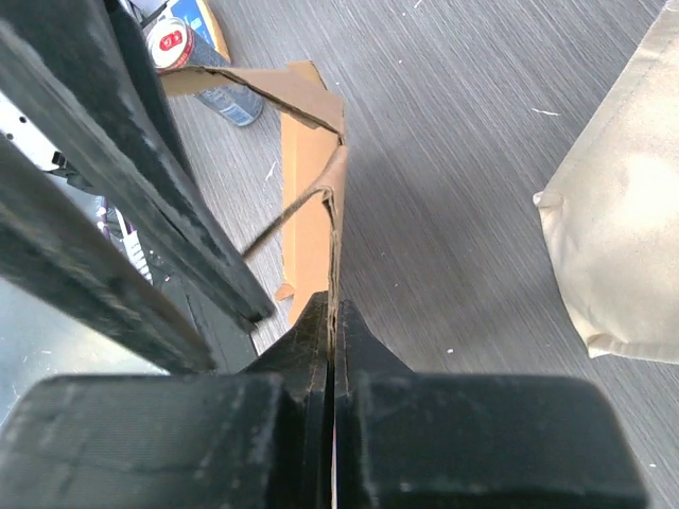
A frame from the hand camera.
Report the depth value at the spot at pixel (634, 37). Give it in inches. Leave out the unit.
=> 14.3
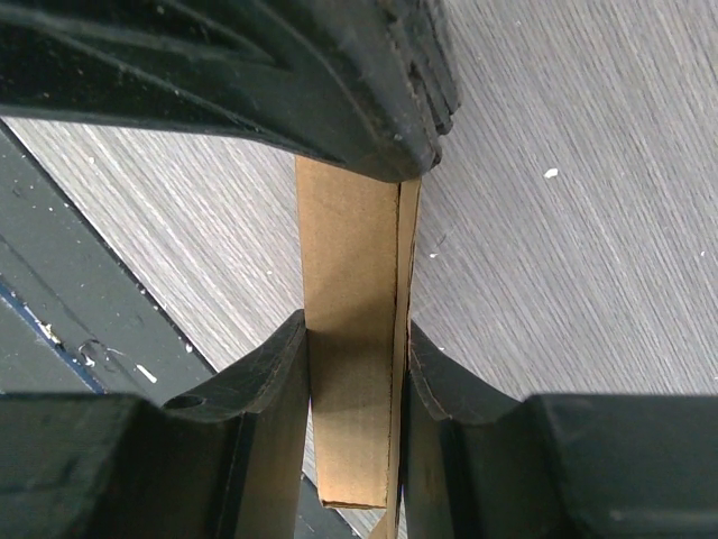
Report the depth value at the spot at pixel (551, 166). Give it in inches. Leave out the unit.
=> 7.4
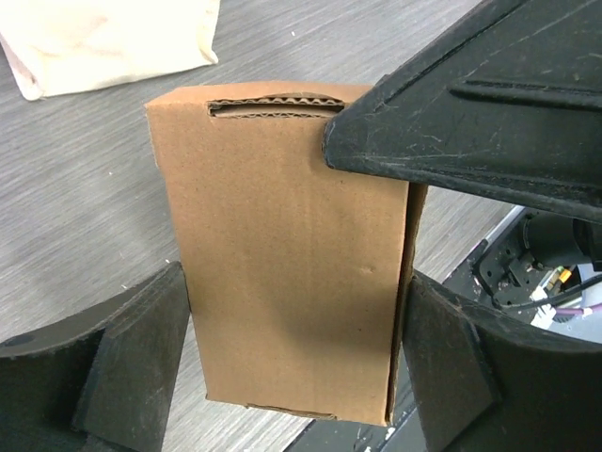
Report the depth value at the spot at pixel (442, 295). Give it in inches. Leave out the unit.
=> 4.2
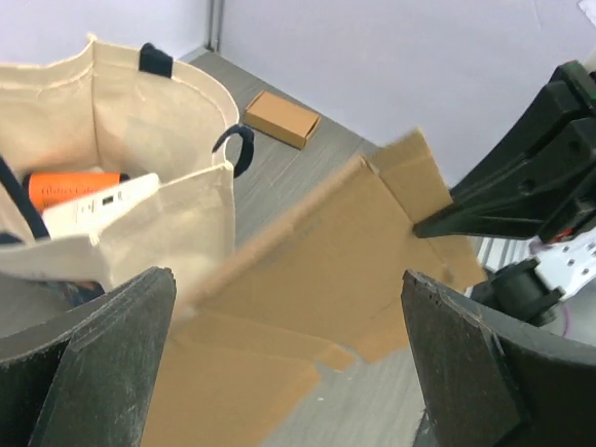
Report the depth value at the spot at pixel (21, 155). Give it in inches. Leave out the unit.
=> 19.9
